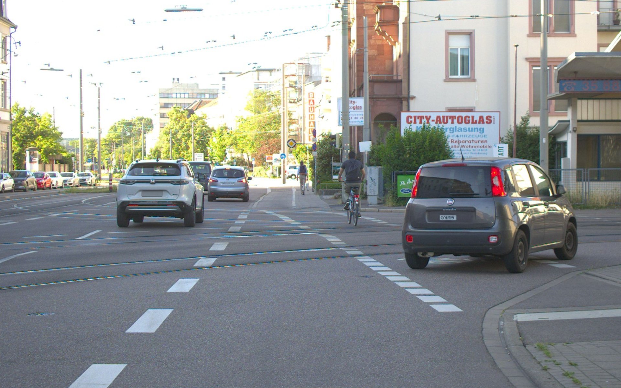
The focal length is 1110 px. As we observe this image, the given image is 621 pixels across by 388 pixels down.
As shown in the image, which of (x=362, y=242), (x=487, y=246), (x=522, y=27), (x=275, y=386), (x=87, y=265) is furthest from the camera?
(x=522, y=27)

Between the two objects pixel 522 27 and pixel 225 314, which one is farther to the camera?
pixel 522 27

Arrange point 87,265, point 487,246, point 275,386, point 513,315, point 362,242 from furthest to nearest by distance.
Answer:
point 362,242 → point 87,265 → point 487,246 → point 513,315 → point 275,386

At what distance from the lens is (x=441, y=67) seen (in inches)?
2180

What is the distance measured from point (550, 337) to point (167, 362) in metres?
3.27

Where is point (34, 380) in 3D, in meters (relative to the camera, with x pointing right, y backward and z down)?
(-1.87, -7.54, 1.28)

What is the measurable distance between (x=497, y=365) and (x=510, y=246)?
19.6ft

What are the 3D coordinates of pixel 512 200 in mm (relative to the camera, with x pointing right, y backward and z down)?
(2597, -14123, 137)

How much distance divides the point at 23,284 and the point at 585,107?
36.9m

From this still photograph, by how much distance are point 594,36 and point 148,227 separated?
3492 cm

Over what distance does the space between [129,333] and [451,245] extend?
554 centimetres

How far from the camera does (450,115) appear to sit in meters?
48.3

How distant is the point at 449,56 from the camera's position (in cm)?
5539

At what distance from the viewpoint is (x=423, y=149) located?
3870 centimetres

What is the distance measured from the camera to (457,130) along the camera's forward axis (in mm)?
48271

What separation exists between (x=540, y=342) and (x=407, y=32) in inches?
1938

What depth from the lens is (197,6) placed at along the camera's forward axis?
162ft

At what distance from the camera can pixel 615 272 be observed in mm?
14822

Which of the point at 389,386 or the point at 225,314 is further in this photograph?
the point at 225,314

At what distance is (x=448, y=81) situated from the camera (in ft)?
182

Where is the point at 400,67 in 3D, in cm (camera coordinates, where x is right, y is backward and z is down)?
(504, -6089, -667)

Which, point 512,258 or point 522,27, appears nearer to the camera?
point 512,258

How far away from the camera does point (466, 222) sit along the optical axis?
1401 centimetres
